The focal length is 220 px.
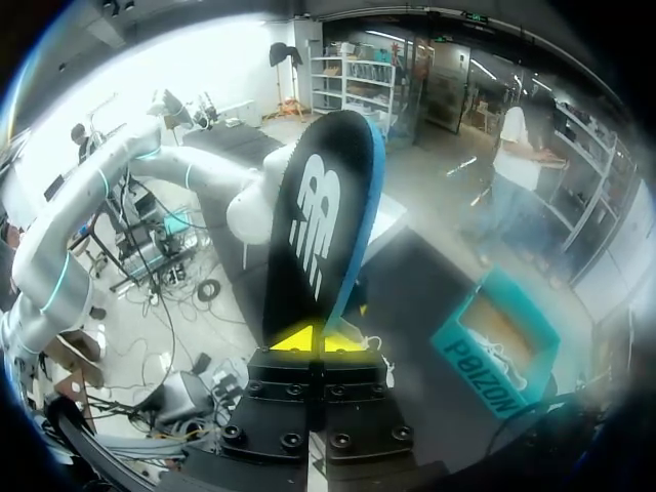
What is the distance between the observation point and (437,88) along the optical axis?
3.60 m

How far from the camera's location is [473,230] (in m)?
1.93

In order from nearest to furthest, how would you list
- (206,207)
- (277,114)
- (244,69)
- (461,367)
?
(461,367), (206,207), (244,69), (277,114)

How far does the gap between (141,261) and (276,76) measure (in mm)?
4355

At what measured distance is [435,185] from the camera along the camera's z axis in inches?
96.49

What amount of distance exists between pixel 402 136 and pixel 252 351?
3.60m

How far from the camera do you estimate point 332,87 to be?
380.0 centimetres

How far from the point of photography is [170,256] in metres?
1.61

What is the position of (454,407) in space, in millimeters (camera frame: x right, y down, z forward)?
(370, 442, 391)

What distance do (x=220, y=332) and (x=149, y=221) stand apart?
1.41 metres

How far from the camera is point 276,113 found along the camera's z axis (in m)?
4.19

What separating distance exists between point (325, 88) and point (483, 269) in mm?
4749

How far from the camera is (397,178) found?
8.267ft

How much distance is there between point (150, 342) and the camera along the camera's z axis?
1178 mm

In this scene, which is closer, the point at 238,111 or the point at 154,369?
the point at 154,369

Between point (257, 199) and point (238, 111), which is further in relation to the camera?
point (238, 111)

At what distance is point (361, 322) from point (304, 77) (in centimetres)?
516.4

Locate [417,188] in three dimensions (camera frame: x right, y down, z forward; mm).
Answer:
(1177, -738, 2389)

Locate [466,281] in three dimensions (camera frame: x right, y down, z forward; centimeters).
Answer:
(53.1, 12.0, 65.4)

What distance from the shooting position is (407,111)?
9.326 feet

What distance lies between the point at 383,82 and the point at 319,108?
2.21 meters

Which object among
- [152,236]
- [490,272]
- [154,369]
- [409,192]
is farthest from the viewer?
[409,192]

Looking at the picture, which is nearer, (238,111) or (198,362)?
(198,362)
